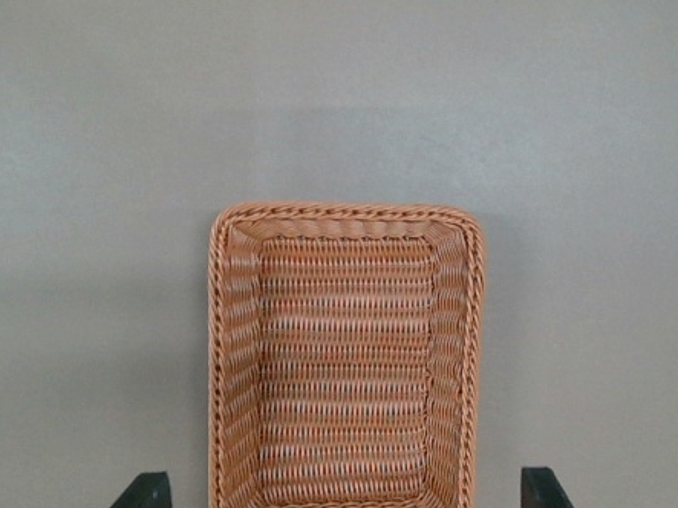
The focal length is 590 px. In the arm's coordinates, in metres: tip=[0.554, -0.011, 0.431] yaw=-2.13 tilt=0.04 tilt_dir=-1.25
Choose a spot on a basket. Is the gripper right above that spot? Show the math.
Basket: pixel (346, 306)
Spot straight below the gripper: (360, 288)
Offset right in the picture ~ -0.014 m
Offset up in the picture ~ -0.018 m
Picture right, in the arm's axes = (cos(yaw), sin(yaw)) = (cos(-2.13), sin(-2.13)) = (-0.531, -0.848)
Picture up, in the arm's axes = (-sin(yaw), cos(yaw)) = (0.848, -0.531)
Move = offset right * picture right + offset up * picture up = -0.014 * (-0.531, -0.848) + (-0.018) * (0.848, -0.531) = (-0.008, 0.021) m
New position = tip + move = (0.554, -0.011) + (-0.008, 0.021) = (0.546, 0.010) m
Distance to move = sqrt((-0.008)**2 + 0.021**2) = 0.022 m
Lined up (within 0.02 m)? 0.022 >= 0.02, so no
